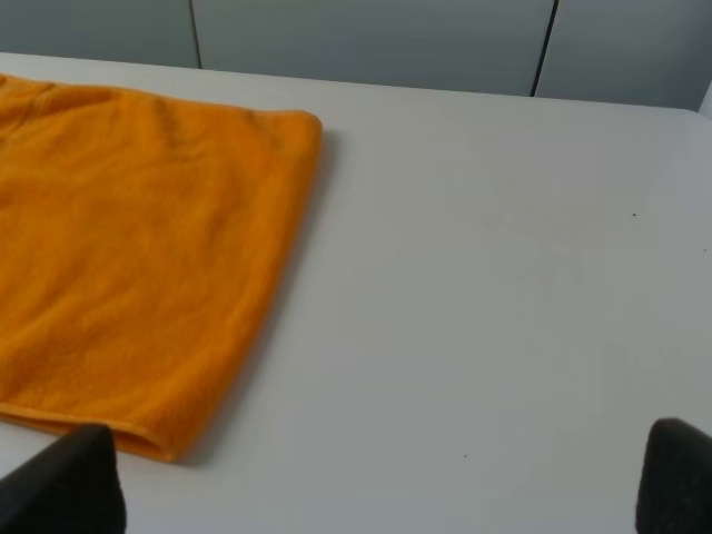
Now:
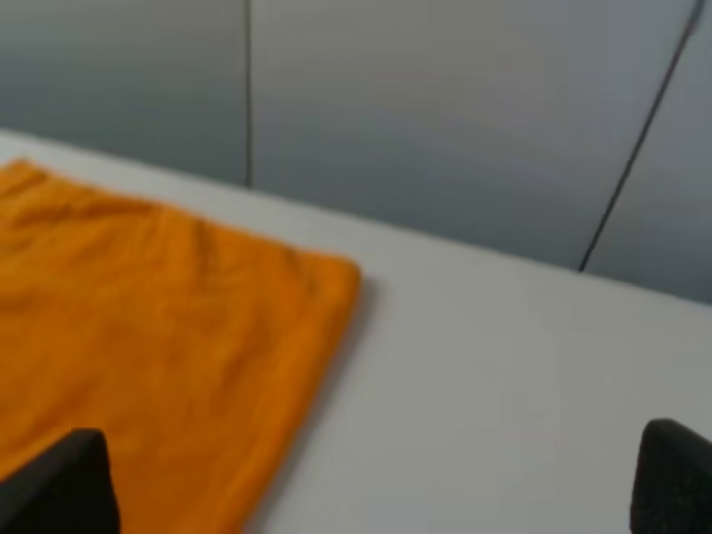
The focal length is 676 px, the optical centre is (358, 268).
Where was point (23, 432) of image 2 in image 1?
[34, 297]
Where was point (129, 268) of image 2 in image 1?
[100, 152]
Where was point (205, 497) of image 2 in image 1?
[210, 324]
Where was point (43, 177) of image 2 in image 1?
[2, 81]
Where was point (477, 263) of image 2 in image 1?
[430, 101]
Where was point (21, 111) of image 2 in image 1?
out of view
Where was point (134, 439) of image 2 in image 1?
[136, 289]
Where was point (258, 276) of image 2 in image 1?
[224, 141]
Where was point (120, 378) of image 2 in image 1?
[113, 243]
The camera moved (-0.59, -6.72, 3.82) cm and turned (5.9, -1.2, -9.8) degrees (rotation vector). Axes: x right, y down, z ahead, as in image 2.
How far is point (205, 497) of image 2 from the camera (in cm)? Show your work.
In image 1: (210, 324)
Lens distortion: small
With the camera's turn undone = (210, 324) rotated by (-5.9, 1.2, 9.8) degrees = (210, 369)
Parallax in y = 369 − 497 = -128 px
Pixels from centre = 369 − 268 = 101 px
Depth = (focal length × move down − pixels from centre × move ahead) ÷ parallax = (676 × (-6.72) − 101 × 3.82) ÷ (-128) = (-4542.72 − 385.82) ÷ (-128) = -4928.54 ÷ (-128) = 38.5 cm
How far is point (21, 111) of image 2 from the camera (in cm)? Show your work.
In image 1: out of view, so can't triangulate
Depth ≈ 77.7 cm
